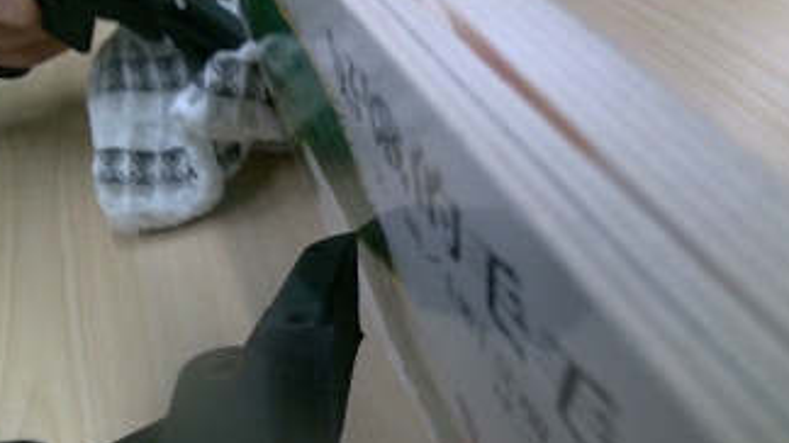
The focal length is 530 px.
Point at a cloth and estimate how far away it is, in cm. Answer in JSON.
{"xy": [183, 118], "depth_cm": 17.7}
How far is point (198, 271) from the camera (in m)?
0.190
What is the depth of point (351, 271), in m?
0.102
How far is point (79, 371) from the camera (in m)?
0.170
